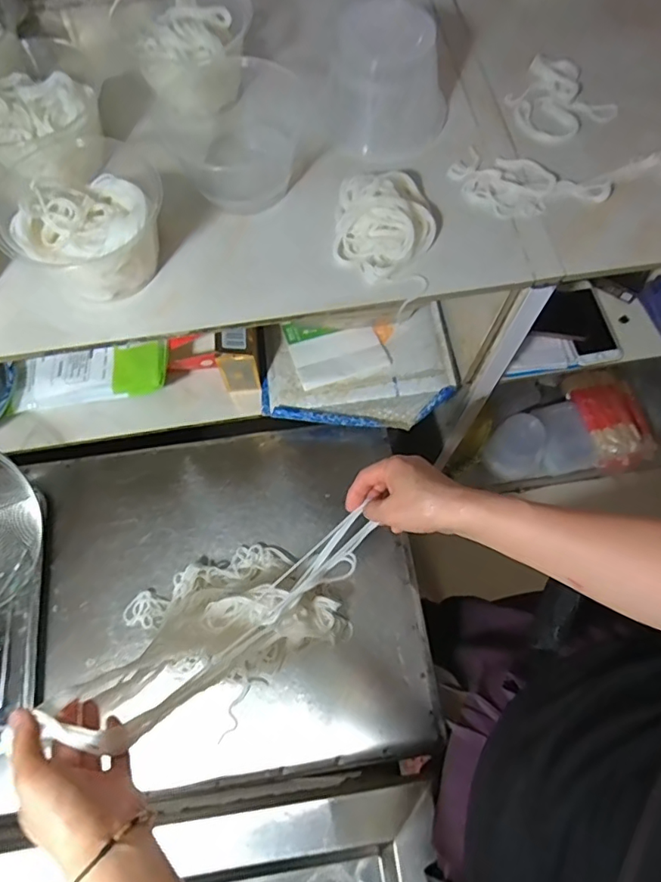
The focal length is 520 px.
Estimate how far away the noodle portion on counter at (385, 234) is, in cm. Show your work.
Edge pixels: (381, 172), (381, 281)
Actual size ≈ 10.3 cm
Apparent size = 281 - 172 = 109 px
Depth = focal length · actual size / apparent size = 520 · 10.3 / 109 = 49.1 cm
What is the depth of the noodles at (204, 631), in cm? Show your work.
Edge pixels: (32, 715), (365, 539)
Actual size ≈ 38.3 cm
Apparent size = √((365 - 32)² + (715 - 539)²) = 377 px
Depth = focal length · actual size / apparent size = 520 · 38.3 / 377 = 52.8 cm
